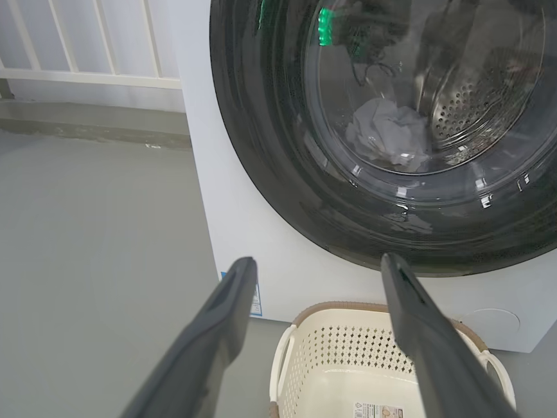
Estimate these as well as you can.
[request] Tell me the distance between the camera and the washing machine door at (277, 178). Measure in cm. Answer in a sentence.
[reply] The camera is separated from the washing machine door at (277, 178) by 38.2 cm.
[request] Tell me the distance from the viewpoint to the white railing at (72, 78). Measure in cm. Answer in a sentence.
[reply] In camera coordinates, the white railing at (72, 78) has a depth of 119.9 cm.
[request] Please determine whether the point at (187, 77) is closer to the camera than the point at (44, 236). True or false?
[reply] true
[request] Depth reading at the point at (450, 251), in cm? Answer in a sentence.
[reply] Seen from the camera, the point at (450, 251) lies at a depth of 36.4 cm.
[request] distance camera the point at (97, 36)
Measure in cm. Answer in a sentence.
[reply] The point at (97, 36) appears at a camera distance of 108.9 cm.
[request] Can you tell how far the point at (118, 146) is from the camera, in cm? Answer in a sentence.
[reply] In camera coordinates, the point at (118, 146) has a depth of 128.3 cm.
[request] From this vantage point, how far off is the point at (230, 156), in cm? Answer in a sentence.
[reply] From the viewpoint of this photo, the point at (230, 156) is 41.2 cm away.
